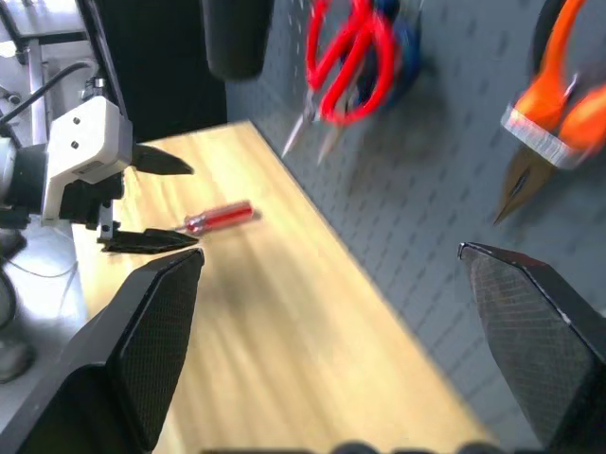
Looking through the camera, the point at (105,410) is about 6 cm away.
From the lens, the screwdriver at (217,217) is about 45 cm away.
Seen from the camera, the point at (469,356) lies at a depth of 31 cm.
